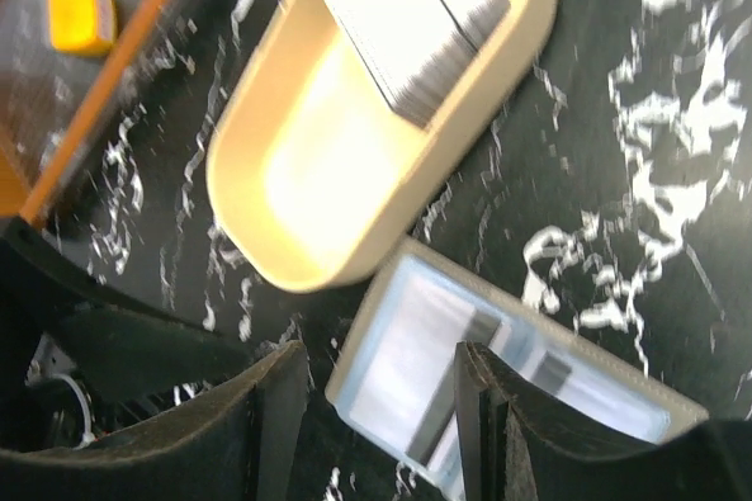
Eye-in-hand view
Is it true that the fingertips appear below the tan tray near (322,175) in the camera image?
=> Yes.
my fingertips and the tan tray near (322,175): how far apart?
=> I'd put it at 0.149 m.
